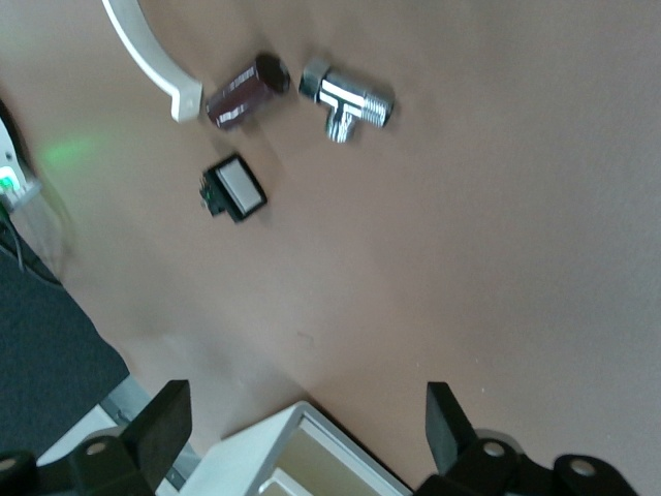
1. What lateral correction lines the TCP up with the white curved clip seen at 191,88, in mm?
99 mm left
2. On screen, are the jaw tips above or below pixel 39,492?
Above
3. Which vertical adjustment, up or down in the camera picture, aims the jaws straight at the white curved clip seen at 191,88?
Up
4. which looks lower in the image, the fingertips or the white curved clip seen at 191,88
The fingertips
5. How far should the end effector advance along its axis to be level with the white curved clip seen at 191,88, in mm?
156 mm
